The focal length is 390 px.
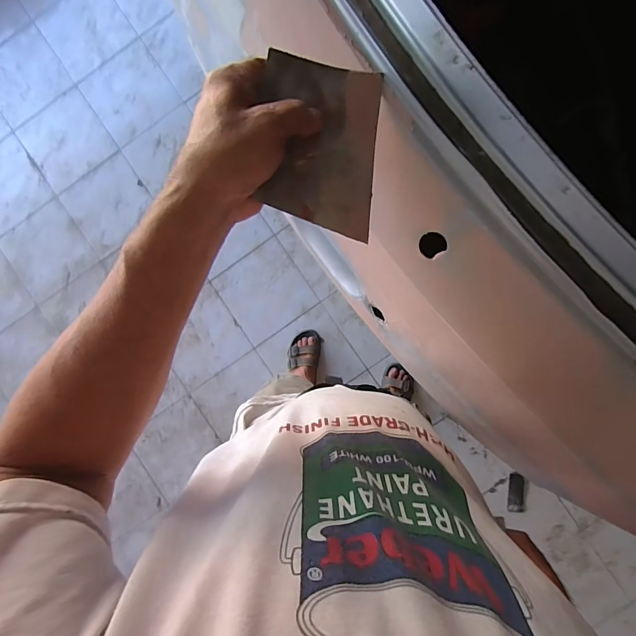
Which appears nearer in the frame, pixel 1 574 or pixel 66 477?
pixel 1 574

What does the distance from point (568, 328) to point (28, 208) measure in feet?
6.111

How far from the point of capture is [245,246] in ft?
4.675

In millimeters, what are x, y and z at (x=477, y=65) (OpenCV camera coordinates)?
(120, -188, 287)

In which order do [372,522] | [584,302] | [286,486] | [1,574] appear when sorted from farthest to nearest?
[584,302] → [286,486] → [372,522] → [1,574]

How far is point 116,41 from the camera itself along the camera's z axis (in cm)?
152.5

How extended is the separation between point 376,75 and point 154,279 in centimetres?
25.0

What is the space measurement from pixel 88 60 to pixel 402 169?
67.51 inches

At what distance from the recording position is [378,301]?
49.5cm

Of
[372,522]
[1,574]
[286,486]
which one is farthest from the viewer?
[286,486]

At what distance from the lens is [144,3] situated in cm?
151.1

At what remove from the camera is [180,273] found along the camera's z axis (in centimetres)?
28.7

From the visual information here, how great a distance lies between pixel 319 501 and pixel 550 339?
0.792 feet

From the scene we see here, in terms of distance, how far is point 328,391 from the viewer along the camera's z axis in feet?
1.497

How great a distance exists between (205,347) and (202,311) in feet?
0.442

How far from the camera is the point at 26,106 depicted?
4.993 feet

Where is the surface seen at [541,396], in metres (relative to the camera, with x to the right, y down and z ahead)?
(0.215, 0.075, 0.357)

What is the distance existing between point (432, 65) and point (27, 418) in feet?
1.285

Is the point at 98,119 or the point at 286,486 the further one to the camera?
the point at 98,119

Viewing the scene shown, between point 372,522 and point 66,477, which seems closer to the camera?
point 372,522

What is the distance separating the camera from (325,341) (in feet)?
4.645

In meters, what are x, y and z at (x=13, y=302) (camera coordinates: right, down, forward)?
(-1.142, -0.057, 1.531)

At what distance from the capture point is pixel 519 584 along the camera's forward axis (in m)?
0.238
